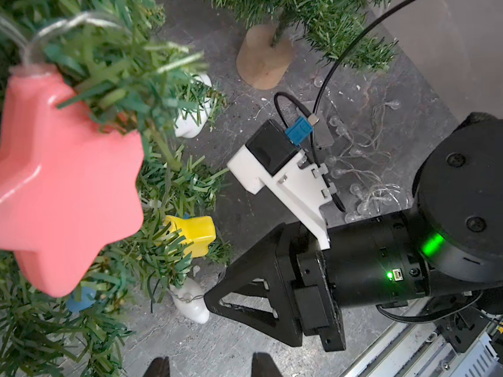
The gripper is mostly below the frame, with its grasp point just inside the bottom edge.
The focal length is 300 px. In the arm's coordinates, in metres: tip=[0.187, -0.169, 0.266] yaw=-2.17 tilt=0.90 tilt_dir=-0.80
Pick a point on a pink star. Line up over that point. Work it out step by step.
Pink star: at (49, 192)
Spot straight below the gripper: (153, 353)
Gap right in the picture ≈ -0.050 m
Gap up in the picture ≈ 0.043 m
Picture right, in the arm's axes = (cos(yaw), sin(yaw)) = (cos(-2.17), sin(-2.17)) = (-0.564, -0.826)
Picture up, in the arm's axes = (-sin(yaw), cos(yaw)) = (0.826, -0.564)
Move = gap right * picture right + gap up * picture up = -0.050 * (-0.564, -0.826) + 0.043 * (0.826, -0.564) = (0.064, 0.017) m
Goal = tip + move = (0.187, -0.169) + (0.064, 0.017) = (0.251, -0.152) m
Distance to move = sqrt(0.064^2 + 0.017^2) = 0.066 m
Lined up before the move (within 0.02 m)? 0.066 >= 0.02, so no
